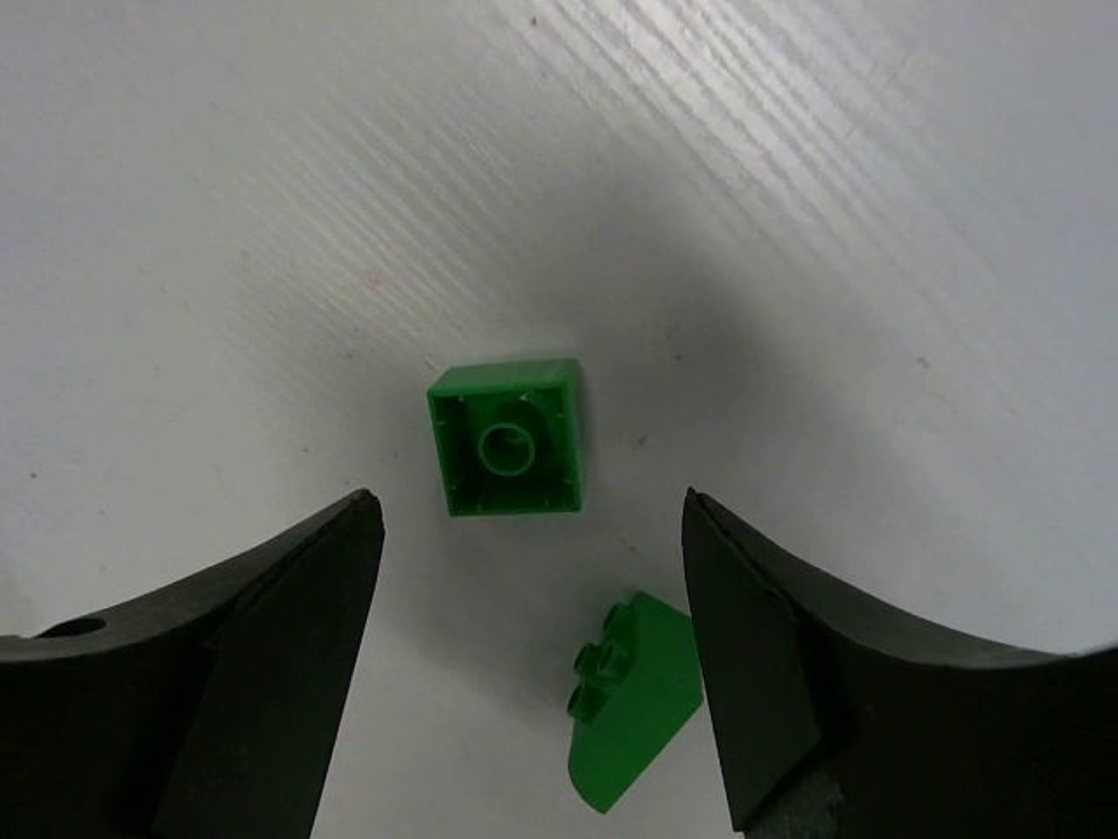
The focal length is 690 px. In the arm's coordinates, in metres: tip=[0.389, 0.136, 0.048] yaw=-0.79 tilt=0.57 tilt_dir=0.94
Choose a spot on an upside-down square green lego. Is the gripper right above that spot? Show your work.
Upside-down square green lego: pixel (509, 439)
Going straight down, the gripper lands at: (536, 488)
Offset right in the image ≈ -0.007 m
Offset up in the image ≈ 0.011 m
Image right, in the arm's axes = (cos(yaw), sin(yaw)) = (cos(-0.79), sin(-0.79)) = (0.704, -0.710)
Image up, in the arm's axes = (-sin(yaw), cos(yaw)) = (0.710, 0.704)
Move = offset right × image right + offset up × image up = -0.007 × (0.704, -0.710) + 0.011 × (0.710, 0.704) = (0.003, 0.013) m
New position = tip + move = (0.389, 0.136) + (0.003, 0.013) = (0.392, 0.149) m
Length of the move = √(0.003² + 0.013²) = 0.013 m
Lined up (within 0.02 m)? 0.013 < 0.02, so yes
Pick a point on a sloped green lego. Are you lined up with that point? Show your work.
Sloped green lego: pixel (638, 698)
Going straight down, the gripper lands at: (536, 488)
Offset right in the image ≈ 0.025 m
Offset up in the image ≈ -0.052 m
Image right, in the arm's axes = (cos(yaw), sin(yaw)) = (cos(-0.79), sin(-0.79)) = (0.704, -0.710)
Image up, in the arm's axes = (-sin(yaw), cos(yaw)) = (0.710, 0.704)
Move = offset right × image right + offset up × image up = 0.025 × (0.704, -0.710) + (-0.052) × (0.710, 0.704) = (-0.019, -0.054) m
New position = tip + move = (0.389, 0.136) + (-0.019, -0.054) = (0.370, 0.082) m
Length of the move = √((-0.019)² + (-0.054)²) = 0.057 m
Lined up (within 0.02 m)? 0.057 ≥ 0.02, so no
